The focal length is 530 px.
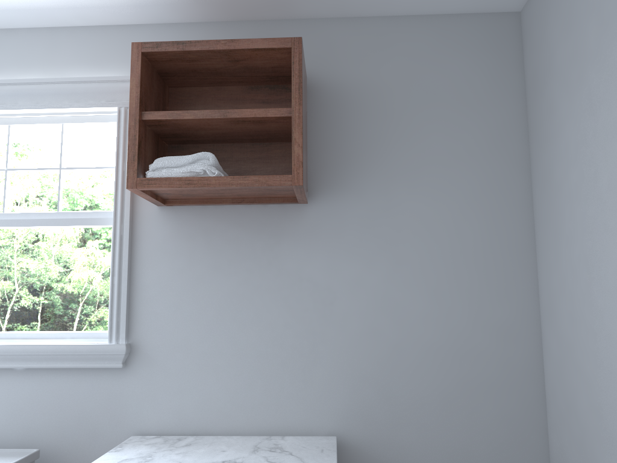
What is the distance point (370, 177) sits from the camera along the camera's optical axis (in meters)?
2.27

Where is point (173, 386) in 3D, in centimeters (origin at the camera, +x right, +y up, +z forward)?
(-55, -64, 220)

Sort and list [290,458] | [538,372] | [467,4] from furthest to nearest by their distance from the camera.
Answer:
1. [467,4]
2. [538,372]
3. [290,458]

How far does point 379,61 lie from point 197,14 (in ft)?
2.70

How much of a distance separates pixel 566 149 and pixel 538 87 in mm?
383

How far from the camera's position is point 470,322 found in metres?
2.18

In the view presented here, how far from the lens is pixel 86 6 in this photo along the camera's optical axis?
227cm

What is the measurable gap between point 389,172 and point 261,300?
0.76 metres

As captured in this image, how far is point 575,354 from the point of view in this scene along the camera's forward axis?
6.11ft

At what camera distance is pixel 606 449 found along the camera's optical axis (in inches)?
65.2

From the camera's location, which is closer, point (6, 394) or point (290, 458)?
point (290, 458)

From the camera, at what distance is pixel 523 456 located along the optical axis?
210cm

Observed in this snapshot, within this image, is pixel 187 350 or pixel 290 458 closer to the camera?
pixel 290 458

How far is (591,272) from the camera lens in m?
1.73

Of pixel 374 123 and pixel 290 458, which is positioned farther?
pixel 374 123

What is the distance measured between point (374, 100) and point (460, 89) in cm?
37

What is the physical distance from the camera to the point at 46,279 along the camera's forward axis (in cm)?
1344

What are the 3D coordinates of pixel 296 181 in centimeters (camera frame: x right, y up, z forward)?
(-4, 18, 192)

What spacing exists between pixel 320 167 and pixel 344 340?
73 cm

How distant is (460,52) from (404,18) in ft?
0.95

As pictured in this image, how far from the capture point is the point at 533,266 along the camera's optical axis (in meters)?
2.19

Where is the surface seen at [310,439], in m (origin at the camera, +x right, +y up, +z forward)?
(0.01, -0.81, 2.08)

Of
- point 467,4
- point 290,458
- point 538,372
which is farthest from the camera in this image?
point 467,4
